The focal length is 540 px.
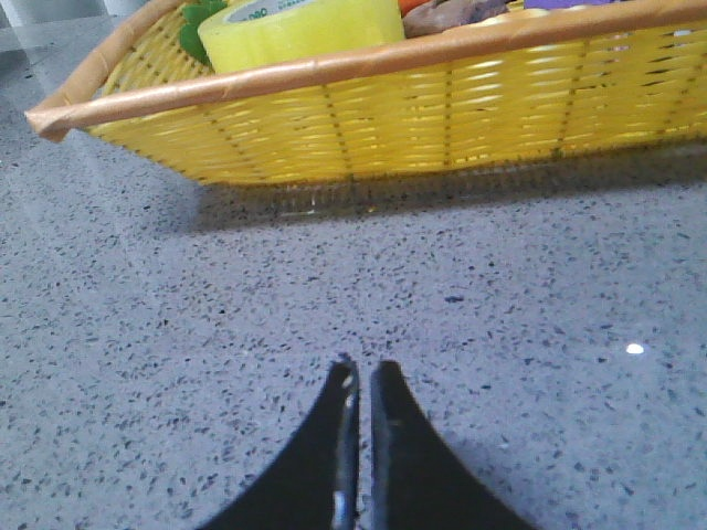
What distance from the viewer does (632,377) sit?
0.500ft

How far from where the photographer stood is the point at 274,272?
0.700 ft

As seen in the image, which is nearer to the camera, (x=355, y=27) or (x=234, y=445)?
(x=234, y=445)

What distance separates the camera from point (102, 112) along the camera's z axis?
199 millimetres

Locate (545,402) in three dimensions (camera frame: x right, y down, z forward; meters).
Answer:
(0.052, 0.041, 0.150)

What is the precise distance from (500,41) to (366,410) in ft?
0.435

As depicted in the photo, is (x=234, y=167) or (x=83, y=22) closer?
(x=234, y=167)

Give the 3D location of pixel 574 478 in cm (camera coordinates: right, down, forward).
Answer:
(5.3, 5.5, 13.3)

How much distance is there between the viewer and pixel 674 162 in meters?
0.231

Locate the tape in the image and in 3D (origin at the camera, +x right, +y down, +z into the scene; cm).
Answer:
(299,27), at (-2.8, -11.0, 26.4)

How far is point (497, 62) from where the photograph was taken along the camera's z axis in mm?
185

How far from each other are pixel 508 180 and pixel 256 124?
0.111 meters

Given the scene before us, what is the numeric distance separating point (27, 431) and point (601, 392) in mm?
171

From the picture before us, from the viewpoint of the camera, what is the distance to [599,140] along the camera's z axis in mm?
226

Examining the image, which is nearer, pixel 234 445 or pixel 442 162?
pixel 234 445

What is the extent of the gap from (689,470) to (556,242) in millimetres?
91

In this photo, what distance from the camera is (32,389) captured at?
0.183m

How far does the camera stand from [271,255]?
0.222 m
